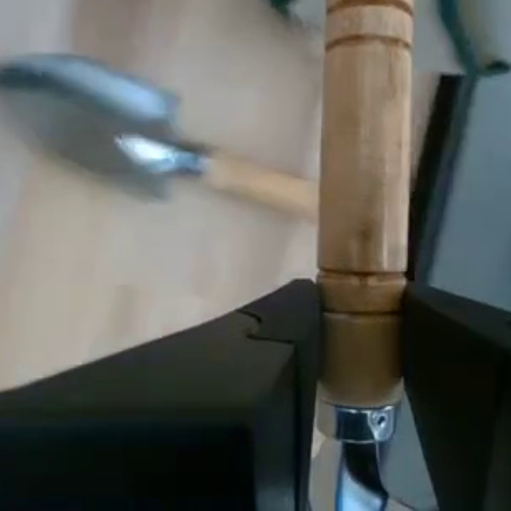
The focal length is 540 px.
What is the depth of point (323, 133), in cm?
9.6
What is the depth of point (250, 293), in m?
0.263
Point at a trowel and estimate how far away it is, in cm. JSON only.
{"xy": [92, 110], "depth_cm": 19.4}
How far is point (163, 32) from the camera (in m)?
0.212
